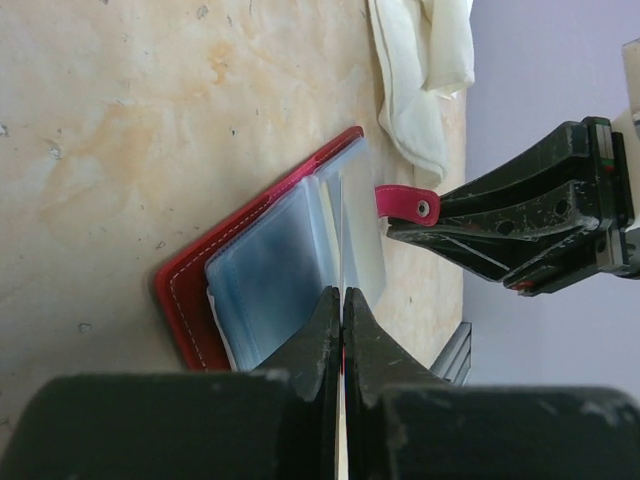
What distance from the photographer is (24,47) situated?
88mm

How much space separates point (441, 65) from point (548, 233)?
165mm

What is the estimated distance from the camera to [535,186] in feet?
0.720

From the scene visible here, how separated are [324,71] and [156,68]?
4.12 inches

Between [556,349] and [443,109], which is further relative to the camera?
[556,349]

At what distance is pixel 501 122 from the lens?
2.089 ft

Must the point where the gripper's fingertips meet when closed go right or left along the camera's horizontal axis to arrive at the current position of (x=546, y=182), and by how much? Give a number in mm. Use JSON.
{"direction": "right", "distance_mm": 108}

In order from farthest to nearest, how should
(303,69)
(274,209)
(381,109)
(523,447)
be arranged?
1. (381,109)
2. (303,69)
3. (274,209)
4. (523,447)

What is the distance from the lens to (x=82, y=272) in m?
0.100

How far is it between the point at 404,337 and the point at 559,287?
136mm

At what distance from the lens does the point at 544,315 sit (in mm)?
631

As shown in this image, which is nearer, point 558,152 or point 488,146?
point 558,152

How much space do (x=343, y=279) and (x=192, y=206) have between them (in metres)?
0.096

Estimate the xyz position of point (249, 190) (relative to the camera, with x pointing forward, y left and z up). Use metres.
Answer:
(0.155, 0.025, 0.018)

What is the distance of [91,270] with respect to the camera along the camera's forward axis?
0.102 metres

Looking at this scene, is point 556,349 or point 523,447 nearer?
point 523,447

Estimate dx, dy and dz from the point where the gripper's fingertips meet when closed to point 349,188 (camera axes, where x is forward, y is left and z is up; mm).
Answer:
(62, -7, 44)

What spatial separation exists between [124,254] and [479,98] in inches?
25.63

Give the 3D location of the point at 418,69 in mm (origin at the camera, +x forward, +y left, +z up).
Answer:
(300, -70, 120)

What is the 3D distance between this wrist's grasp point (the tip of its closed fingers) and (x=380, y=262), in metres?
0.111

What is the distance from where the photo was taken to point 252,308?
0.141 meters

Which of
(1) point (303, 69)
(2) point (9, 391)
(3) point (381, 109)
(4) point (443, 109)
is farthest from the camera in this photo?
(4) point (443, 109)

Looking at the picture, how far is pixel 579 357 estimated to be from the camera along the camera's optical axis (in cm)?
61.1

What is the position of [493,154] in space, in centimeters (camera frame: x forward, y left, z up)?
(64.5, -26.5, 13.1)

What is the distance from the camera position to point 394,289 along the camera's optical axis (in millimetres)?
314

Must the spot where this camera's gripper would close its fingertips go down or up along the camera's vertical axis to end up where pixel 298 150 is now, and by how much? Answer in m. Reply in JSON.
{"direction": "up", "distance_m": 0.057}

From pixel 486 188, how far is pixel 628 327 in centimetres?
50.8
